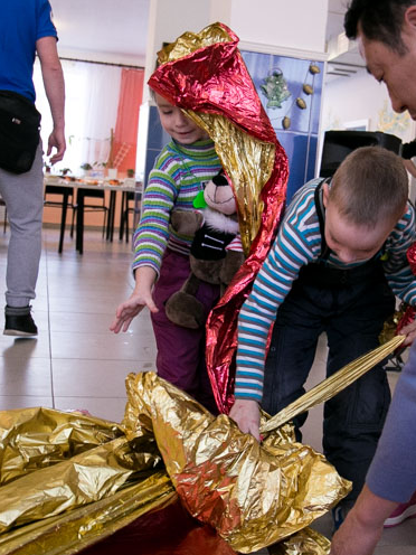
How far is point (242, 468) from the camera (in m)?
1.26
